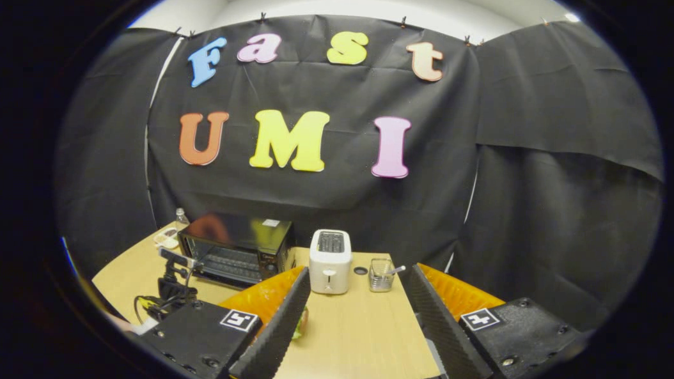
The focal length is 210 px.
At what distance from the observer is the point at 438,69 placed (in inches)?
32.55

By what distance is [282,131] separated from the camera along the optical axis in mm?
897

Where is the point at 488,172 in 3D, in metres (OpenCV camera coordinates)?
(0.710, -0.093, 0.774)

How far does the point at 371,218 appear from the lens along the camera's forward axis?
92.3 cm

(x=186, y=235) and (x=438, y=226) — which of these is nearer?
(x=186, y=235)

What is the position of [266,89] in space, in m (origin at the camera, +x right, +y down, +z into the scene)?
(-0.353, -0.550, 0.859)

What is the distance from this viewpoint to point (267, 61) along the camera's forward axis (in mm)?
827

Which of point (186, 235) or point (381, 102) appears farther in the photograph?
point (381, 102)

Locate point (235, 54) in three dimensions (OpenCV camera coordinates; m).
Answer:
(-0.590, -0.853, 0.801)

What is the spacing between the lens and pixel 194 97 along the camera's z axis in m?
0.840

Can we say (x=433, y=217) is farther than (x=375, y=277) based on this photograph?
Yes

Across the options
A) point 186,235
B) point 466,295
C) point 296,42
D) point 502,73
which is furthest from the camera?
point 296,42

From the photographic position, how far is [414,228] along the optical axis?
0.926 m

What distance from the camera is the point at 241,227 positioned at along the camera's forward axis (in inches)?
24.07

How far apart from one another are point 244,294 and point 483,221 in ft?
3.278

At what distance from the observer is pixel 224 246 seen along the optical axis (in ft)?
1.610

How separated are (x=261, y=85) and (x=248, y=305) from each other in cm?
106.3

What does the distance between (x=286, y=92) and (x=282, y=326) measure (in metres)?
1.012

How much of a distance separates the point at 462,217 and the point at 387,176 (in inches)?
18.79

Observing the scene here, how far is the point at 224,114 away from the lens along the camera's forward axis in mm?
868

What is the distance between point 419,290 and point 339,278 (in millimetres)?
496

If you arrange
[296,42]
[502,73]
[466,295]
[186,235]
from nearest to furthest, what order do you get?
[466,295]
[186,235]
[502,73]
[296,42]

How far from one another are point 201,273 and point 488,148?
1325 mm
